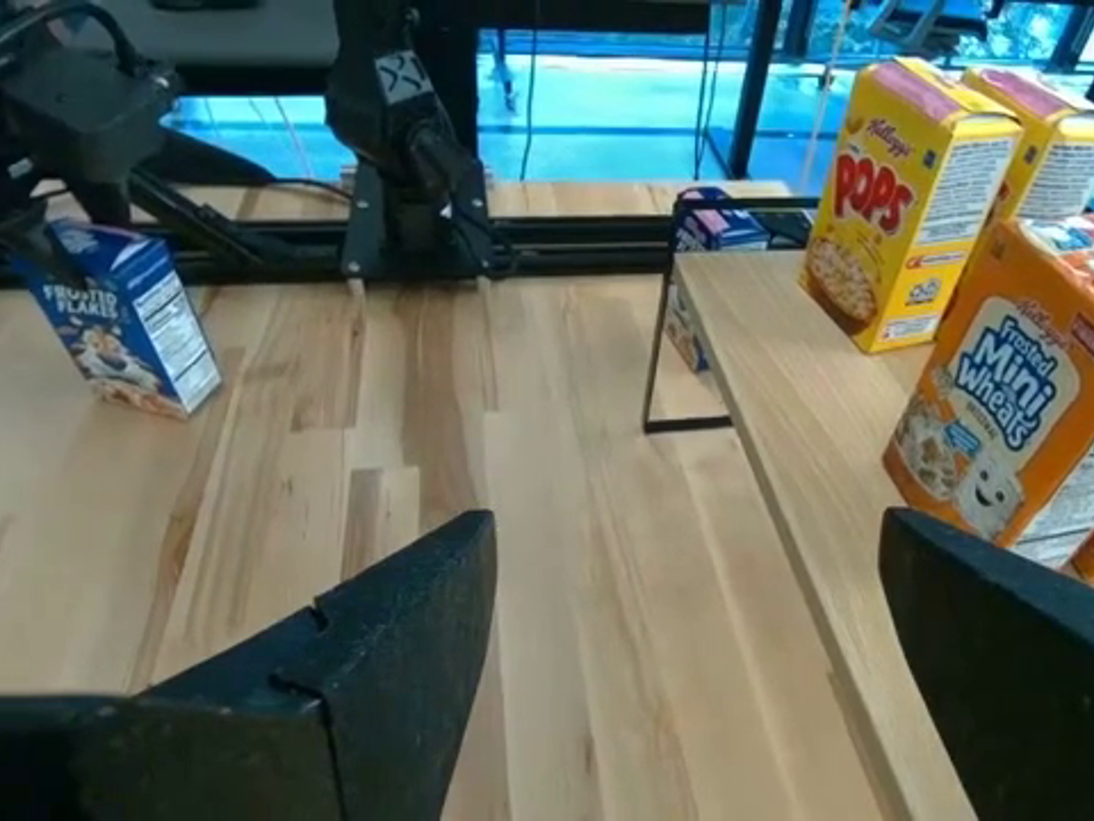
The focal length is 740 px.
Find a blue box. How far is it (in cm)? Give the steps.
Position in the image: (124, 320)
Edges: (66, 219), (190, 413)
Apparent size = sqrt((190 - 66)^2 + (413 - 219)^2) = 230 px
Physical size ≈ 13.7 cm
Distance = focal length * physical size / apparent size = 740 * 13.7 / 230 = 44.1 cm
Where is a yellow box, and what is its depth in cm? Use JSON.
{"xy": [1072, 140], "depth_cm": 31.9}
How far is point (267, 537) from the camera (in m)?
0.445
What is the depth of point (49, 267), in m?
0.411
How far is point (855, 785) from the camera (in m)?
0.371
